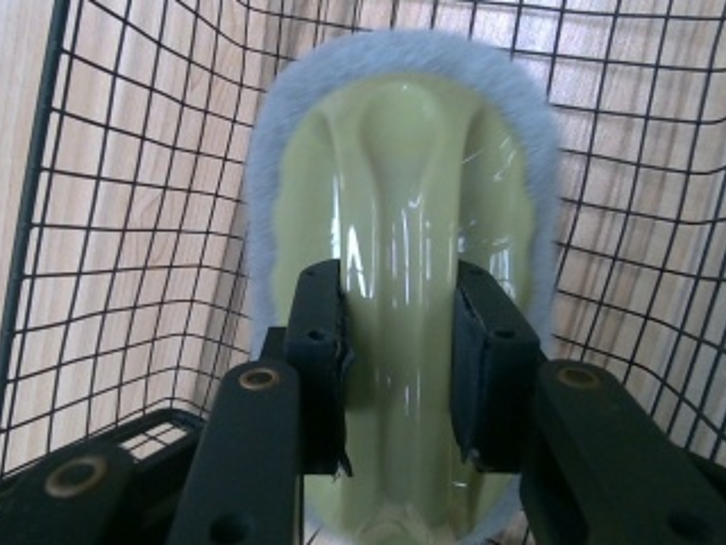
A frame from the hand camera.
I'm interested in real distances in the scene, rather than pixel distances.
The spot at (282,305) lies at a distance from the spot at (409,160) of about 4.0 cm.
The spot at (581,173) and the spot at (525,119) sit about 4.9 cm from each other.
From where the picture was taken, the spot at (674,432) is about 14.0 cm away.
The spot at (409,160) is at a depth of 8.7 cm.
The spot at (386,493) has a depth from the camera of 8.7 cm.
